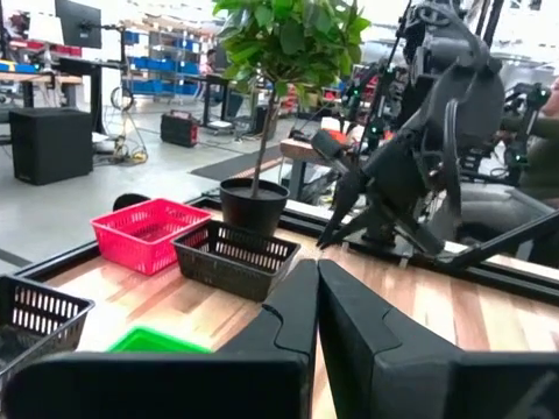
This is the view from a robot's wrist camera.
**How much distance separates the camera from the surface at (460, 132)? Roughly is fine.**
~36 centimetres

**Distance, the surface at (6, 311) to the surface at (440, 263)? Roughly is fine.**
~65 centimetres

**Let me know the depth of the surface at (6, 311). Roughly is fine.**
~40 centimetres

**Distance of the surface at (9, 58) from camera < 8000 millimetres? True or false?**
true

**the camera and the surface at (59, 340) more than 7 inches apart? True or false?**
true

